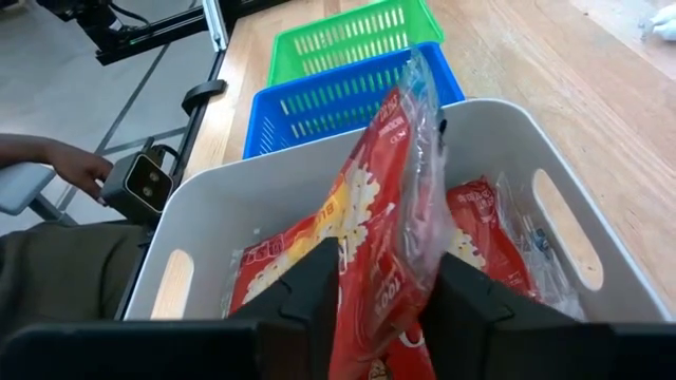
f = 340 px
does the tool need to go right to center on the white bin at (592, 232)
Yep

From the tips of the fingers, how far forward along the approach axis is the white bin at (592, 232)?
0.6 inches

